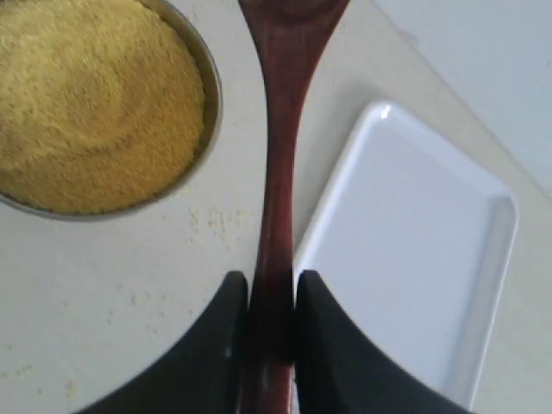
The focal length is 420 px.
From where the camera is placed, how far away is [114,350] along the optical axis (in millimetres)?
261

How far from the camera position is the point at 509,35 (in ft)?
1.149

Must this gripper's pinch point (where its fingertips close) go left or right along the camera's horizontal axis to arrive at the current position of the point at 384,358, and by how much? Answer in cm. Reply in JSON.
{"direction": "right", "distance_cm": 2.0}

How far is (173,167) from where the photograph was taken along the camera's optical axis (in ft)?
0.823

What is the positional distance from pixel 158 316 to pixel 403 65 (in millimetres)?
307

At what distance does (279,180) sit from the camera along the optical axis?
0.375ft

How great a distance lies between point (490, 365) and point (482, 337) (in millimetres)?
31

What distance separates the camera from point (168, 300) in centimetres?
27.9

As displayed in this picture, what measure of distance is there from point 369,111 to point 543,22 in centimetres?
14.3

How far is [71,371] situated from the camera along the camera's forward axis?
25.0 cm

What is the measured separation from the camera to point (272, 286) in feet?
0.342

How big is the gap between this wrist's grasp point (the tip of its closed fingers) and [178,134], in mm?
161

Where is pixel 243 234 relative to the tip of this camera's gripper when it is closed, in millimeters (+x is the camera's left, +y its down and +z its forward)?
(22, 1, 187)

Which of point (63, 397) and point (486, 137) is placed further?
point (486, 137)

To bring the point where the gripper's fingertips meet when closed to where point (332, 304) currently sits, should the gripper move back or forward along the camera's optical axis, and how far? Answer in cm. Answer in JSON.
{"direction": "back", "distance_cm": 2.4}

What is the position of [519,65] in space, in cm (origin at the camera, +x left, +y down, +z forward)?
(-20.7, -10.5, 36.3)

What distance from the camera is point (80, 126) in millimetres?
235

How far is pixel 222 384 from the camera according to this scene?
0.066 meters

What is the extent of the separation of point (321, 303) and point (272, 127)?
0.159 ft

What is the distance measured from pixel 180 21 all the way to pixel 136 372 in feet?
0.700

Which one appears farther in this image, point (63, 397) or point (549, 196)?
point (549, 196)

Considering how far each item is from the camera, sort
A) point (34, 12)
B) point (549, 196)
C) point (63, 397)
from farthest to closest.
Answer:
point (549, 196) > point (63, 397) > point (34, 12)

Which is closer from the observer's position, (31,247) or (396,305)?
(31,247)

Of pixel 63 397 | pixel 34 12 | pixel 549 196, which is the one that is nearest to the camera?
pixel 34 12

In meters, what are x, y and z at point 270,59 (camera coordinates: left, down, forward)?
(0.001, -0.036, 0.118)

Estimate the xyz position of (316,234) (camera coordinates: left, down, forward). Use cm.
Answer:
(-3.2, 3.4, 32.4)

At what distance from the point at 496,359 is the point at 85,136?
1.247 feet
